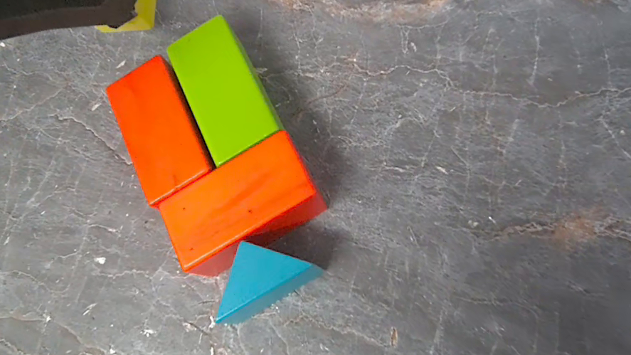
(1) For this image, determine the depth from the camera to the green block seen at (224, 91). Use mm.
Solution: 204 millimetres.
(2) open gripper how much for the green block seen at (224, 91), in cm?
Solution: 3.1 centimetres.
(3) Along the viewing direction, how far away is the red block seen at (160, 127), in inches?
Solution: 8.1 inches.
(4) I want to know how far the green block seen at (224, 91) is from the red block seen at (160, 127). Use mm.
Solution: 31 millimetres.
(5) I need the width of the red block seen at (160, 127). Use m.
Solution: 0.031 metres.
